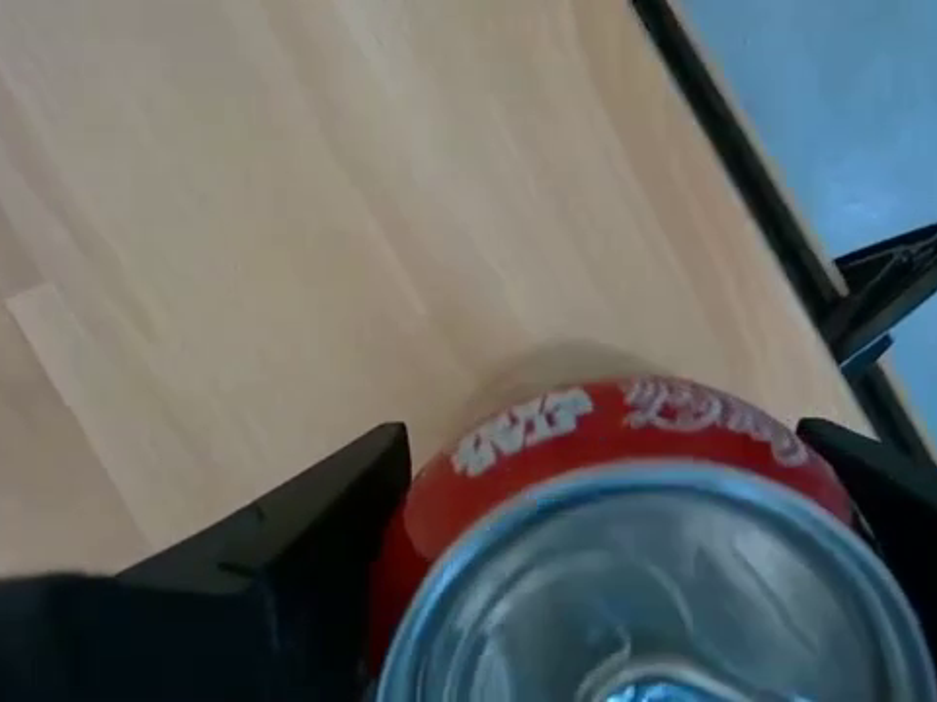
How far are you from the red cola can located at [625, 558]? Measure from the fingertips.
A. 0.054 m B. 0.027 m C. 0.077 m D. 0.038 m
D

